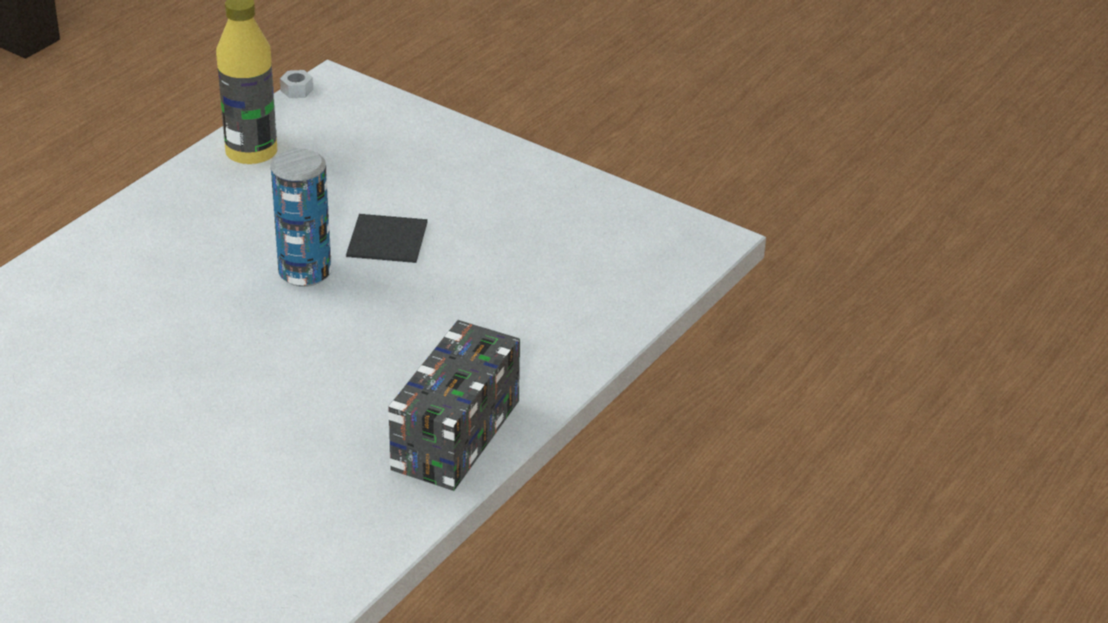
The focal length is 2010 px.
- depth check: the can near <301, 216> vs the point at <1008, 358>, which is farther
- the point at <1008, 358>
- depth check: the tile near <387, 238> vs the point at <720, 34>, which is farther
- the point at <720, 34>
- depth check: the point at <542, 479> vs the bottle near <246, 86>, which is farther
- the point at <542, 479>
